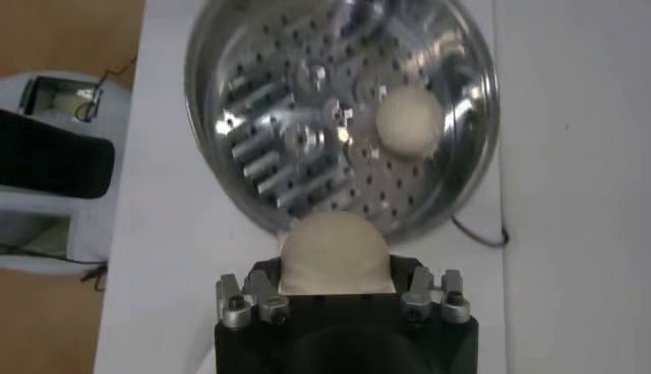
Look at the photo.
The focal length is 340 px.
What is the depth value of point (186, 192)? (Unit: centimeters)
48.7 cm
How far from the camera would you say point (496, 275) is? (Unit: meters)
0.544 m
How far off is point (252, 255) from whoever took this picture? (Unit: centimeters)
48.8 cm
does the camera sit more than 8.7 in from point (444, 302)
no
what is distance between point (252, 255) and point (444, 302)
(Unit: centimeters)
37.0 cm
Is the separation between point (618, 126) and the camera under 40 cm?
no
